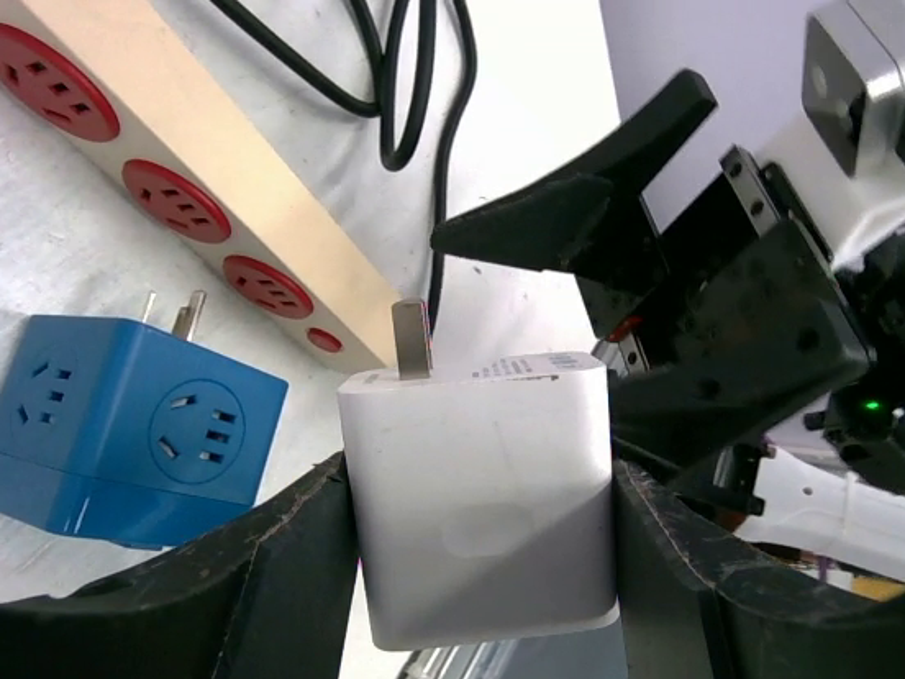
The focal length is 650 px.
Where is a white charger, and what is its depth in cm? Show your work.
Pixel: (479, 468)
Edge pixels: (349, 481), (610, 453)
Apparent span = sqrt((610 - 349)**2 + (481 - 453)**2) = 262 px
Actual span ~ 5.2 cm
Depth = focal length * actual span / apparent span = 650 * 5.2 / 262 = 12.9 cm
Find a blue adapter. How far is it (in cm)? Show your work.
Pixel: (136, 433)
Edge pixels: (143, 323), (143, 546)
Apparent span = 546 - 323 = 223 px
Actual span ~ 6.2 cm
Depth = focal length * actual span / apparent span = 650 * 6.2 / 223 = 18.1 cm
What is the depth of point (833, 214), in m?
0.216
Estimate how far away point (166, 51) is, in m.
0.184
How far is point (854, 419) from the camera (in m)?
0.301
